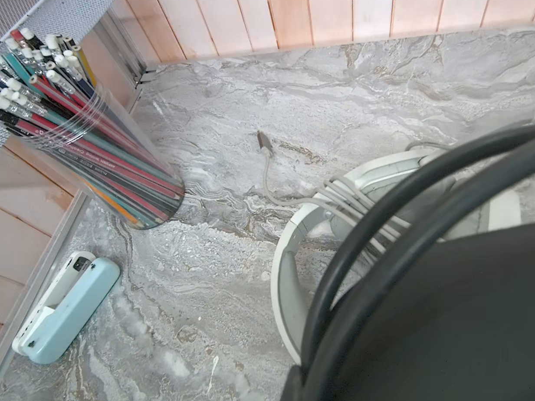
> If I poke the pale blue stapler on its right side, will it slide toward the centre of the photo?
no
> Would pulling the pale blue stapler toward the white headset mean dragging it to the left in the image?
no
